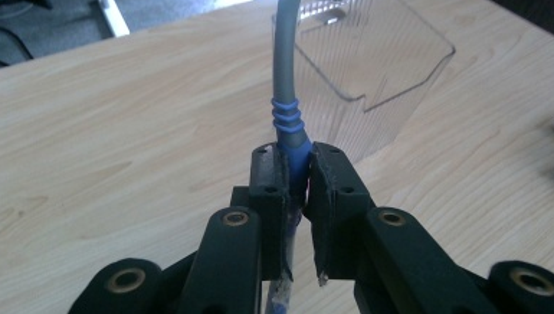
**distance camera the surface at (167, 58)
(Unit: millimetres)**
364 mm

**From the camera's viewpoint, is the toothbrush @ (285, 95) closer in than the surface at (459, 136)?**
yes

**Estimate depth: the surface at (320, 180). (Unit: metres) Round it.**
0.09 m

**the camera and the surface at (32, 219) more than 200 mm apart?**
yes

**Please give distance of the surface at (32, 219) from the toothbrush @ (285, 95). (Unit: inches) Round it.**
10 in

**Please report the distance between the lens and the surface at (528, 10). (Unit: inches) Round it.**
45 in

